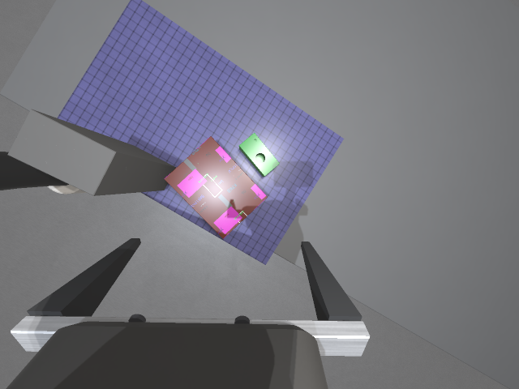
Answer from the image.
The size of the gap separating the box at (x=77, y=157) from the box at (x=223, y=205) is 0.6 cm.
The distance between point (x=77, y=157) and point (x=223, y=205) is 22.6 cm.
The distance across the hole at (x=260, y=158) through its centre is 2.0 cm.
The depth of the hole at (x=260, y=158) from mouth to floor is 2.4 cm.
